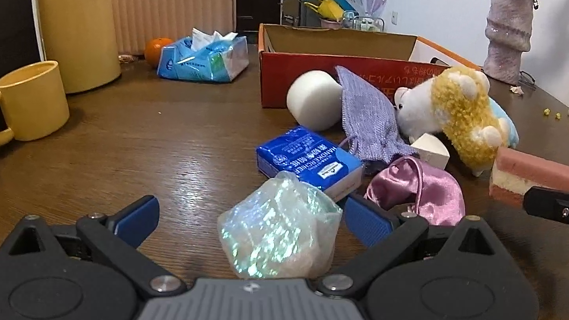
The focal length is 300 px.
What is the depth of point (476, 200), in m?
0.200
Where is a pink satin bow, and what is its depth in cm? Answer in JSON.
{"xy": [417, 191], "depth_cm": 14.8}
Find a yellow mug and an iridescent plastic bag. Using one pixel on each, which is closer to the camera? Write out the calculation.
Yellow mug: pixel (24, 102), depth ~ 26.9 cm
Iridescent plastic bag: pixel (279, 234), depth ~ 12.7 cm
Comparison: 12.7 < 26.9
Closer to the camera: iridescent plastic bag
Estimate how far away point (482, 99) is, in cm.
20.0
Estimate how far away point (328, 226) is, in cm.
13.2
